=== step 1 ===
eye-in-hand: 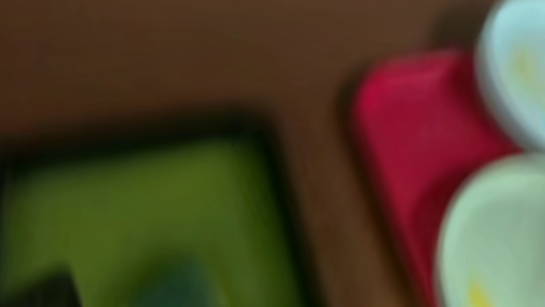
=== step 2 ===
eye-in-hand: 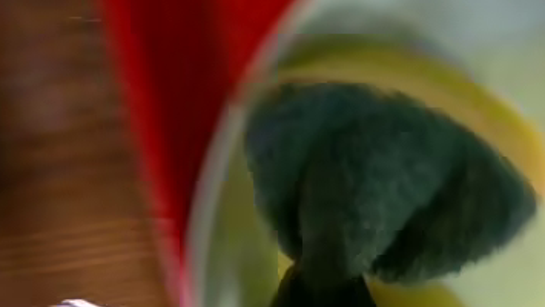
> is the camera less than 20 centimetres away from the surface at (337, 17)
yes
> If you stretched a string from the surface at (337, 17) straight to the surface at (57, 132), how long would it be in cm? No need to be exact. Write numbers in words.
seven centimetres
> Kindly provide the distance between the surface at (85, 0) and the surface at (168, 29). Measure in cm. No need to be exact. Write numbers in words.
two centimetres
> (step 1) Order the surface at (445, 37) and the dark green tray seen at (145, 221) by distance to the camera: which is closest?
the dark green tray seen at (145, 221)
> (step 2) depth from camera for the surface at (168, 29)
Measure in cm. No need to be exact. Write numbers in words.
eleven centimetres
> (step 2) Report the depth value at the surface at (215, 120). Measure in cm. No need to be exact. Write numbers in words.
eleven centimetres
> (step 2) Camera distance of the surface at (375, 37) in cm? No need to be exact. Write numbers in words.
ten centimetres
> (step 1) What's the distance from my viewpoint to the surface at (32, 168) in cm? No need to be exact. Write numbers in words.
thirty-eight centimetres
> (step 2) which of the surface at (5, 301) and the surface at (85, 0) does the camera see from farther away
the surface at (5, 301)
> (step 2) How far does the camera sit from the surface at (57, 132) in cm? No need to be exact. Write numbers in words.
twelve centimetres
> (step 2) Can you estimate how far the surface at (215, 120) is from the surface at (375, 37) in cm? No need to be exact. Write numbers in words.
four centimetres
